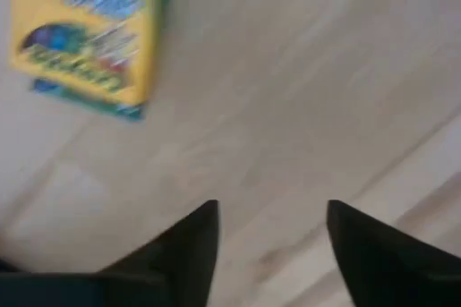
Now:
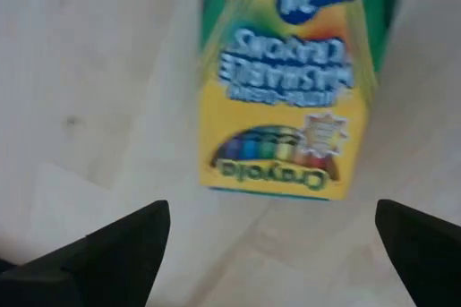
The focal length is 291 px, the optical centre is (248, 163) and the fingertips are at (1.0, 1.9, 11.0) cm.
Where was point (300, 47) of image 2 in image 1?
out of view
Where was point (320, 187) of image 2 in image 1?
[118, 90]
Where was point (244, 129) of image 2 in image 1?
[51, 23]
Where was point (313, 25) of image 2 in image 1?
out of view
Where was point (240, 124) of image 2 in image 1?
[47, 17]
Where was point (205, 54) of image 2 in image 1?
out of view
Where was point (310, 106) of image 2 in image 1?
[107, 15]
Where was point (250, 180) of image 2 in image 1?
[56, 71]
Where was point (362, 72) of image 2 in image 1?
out of view
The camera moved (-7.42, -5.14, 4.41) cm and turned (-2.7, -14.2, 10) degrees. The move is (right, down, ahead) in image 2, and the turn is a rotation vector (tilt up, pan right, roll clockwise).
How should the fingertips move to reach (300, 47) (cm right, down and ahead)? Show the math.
Same point in image 1: out of view, so can't triangulate
Depth by eye ≈ 10.7 cm
Right of the camera = (x − centre x) × depth / focal length = (300 − 248) × 10.7 / 291 = 1.9 cm
Down from the camera = (y − centre y) × depth / focal length = (47 − 163) × 10.7 / 291 = -4.3 cm
Offset = (right, down, depth) − fingertips = (1.9, -4.3, 10.7) − (1.0, 1.9, 11.0) = (0.9, -6.2, -0.3) cm
Is that point where the fingertips would close? no
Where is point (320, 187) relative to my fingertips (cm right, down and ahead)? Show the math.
Same point in image 1: (118, 90)
Lens distortion: small
Without the rotation = (118, 90) rotated by (2.7, 14.2, -10) degrees = (185, 98)
Shift in x = 185 − 320 = -135 px
Pixels from centre = 185 − 248 = -63 px
Depth = (focal length × move right − pixels from centre × move ahead) / shift = (291 × (-7.42) − (-63) × 4.41) / (-135) = (-2159.22 − (-277.83)) / (-135) = -1881.39 / (-135) = 13.9 cm
Right of the camera = (x − centre x) × depth / focal length = (320 − 248) × 13.9 / 291 = 3.4 cm
Down from the camera = (y − centre y) × depth / focal length = (187 − 163) × 13.9 / 291 = 1.1 cm
Offset = (right, down, depth) − fingertips = (3.4, 1.1, 13.9) − (1.0, 1.9, 11.0) = (2.4, -0.8, 2.9) cm
Is that point where the fingertips would close? no
